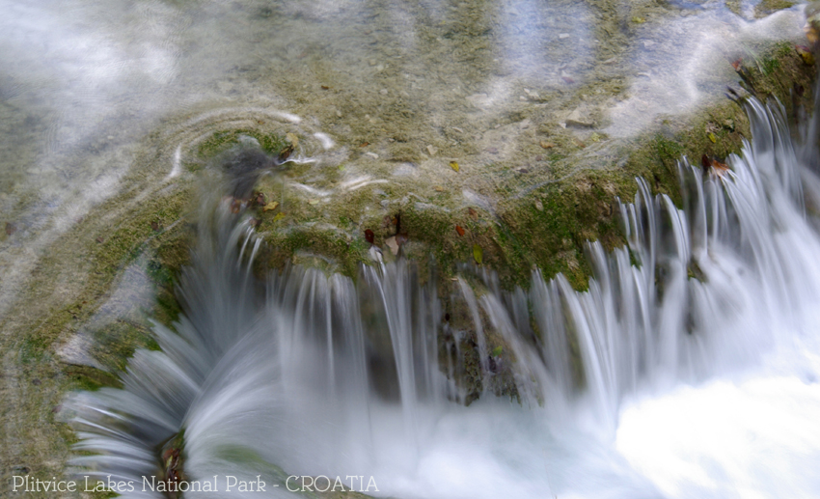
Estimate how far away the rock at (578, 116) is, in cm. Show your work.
Endpoints: (564, 121), (595, 122)
Physical size ≈ 24.0 cm
Apparent size = √((595 - 564)² + (122 - 121)²) = 31 px
Focal length ≈ 570 px
Depth = focal length × physical size / apparent size = 570 × 24.0 / 31 = 441.3 cm
